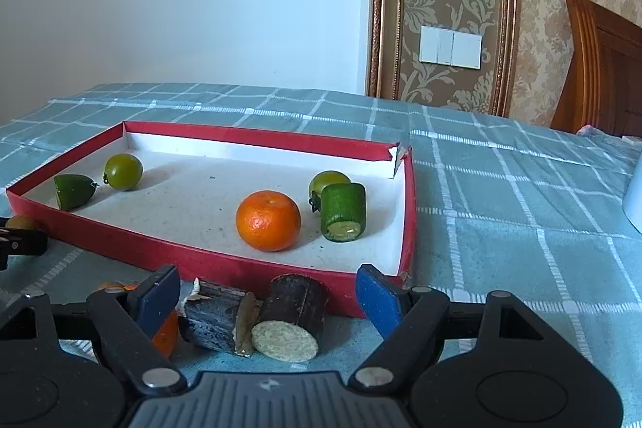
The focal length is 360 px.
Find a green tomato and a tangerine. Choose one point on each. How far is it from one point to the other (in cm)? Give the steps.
Green tomato: pixel (122, 168), depth: about 30.2 cm
Tangerine: pixel (267, 220), depth: about 23.2 cm
Gap across the image: about 13.4 cm
Depth gap = 30.2 - 23.2 = 7.0 cm
Straight-line distance = sqrt(gap across the image^2 + depth gap^2) = sqrt(13.4^2 + 7.0^2) = 15.1 cm
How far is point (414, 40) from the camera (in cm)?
76.2
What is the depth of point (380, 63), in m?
0.789
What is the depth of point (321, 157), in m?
0.348
